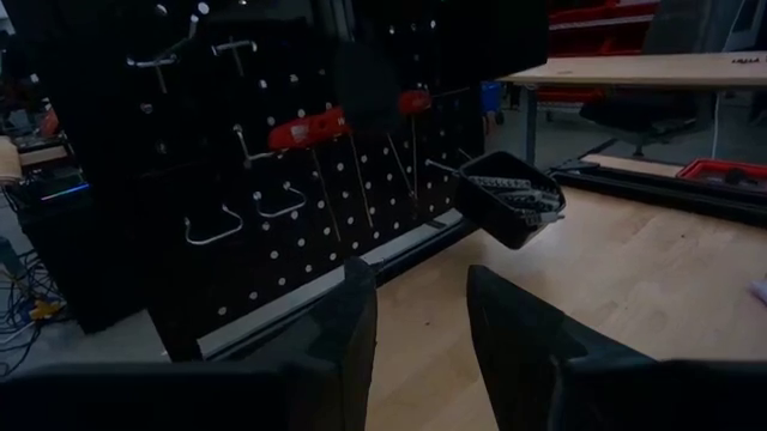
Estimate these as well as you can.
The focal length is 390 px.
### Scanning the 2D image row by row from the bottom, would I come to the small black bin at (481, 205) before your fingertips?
no

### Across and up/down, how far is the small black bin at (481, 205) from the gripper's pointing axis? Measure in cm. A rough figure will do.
right: 10 / down: 8

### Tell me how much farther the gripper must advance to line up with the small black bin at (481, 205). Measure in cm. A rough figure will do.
33

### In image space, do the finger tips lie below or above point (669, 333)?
above

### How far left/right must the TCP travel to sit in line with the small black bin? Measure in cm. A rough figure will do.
right: 10

